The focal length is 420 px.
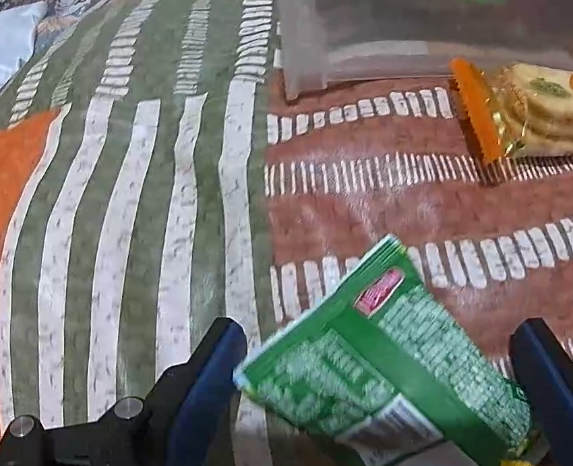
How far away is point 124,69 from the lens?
0.186 meters

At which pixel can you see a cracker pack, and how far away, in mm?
[569,111], 121 mm

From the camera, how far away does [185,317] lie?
0.130 metres

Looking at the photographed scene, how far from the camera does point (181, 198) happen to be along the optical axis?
15.4 centimetres

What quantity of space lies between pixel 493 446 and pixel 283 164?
0.112m

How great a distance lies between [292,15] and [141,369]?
0.130m

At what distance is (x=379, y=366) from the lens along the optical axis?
0.313 feet

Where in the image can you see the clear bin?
[448, 10]

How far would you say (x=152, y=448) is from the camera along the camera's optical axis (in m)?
0.071

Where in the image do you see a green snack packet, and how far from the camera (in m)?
(381, 374), 0.094 m

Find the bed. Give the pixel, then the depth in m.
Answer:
[111,199], 0.150 m

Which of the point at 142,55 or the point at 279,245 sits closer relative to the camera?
the point at 279,245

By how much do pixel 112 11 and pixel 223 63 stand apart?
0.109m

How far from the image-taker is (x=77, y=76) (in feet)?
0.607

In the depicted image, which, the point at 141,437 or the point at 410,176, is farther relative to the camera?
the point at 410,176

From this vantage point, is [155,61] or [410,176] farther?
[155,61]

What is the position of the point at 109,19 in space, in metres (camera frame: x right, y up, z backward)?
(-0.114, 0.123, -0.211)

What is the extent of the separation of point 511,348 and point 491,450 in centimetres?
2.9

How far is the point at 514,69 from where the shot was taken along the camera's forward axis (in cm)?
13.3

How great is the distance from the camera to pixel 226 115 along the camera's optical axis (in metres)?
0.167

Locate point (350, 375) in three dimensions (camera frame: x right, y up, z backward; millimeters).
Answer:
(14, -35, -96)
